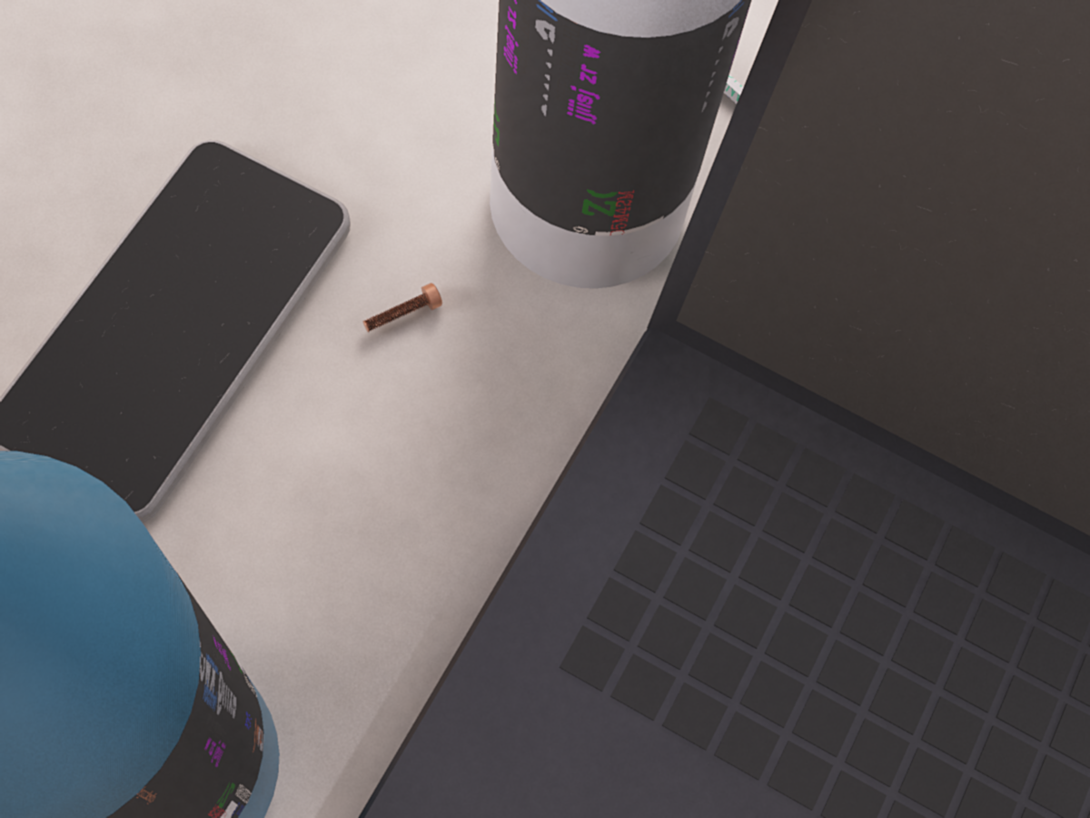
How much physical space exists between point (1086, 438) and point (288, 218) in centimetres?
29.0

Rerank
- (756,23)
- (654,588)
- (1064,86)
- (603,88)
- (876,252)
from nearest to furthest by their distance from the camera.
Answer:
(1064,86) → (603,88) → (876,252) → (654,588) → (756,23)

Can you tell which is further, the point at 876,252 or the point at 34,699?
the point at 876,252

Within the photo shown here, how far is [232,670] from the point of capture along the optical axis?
1.173 ft

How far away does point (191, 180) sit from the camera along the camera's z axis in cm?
51.5

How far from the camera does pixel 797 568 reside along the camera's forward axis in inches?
18.42

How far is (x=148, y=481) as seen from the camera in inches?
18.49

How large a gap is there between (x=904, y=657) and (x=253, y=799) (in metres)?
0.21

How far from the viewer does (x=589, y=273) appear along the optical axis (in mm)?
506

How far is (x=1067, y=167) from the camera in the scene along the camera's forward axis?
1.257 ft

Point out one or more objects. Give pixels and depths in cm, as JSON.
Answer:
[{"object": "bolt", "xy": [406, 307], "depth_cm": 50.2}]

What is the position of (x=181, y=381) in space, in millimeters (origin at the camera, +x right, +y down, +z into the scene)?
(-128, -10, 484)

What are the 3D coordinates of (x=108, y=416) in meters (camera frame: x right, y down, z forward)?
(-0.152, 0.003, 0.478)

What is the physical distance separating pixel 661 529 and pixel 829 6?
0.590 ft

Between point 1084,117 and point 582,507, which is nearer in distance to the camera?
point 1084,117

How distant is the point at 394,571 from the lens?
471 mm

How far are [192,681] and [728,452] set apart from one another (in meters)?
0.23

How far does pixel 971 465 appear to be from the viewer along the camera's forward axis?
0.47 meters
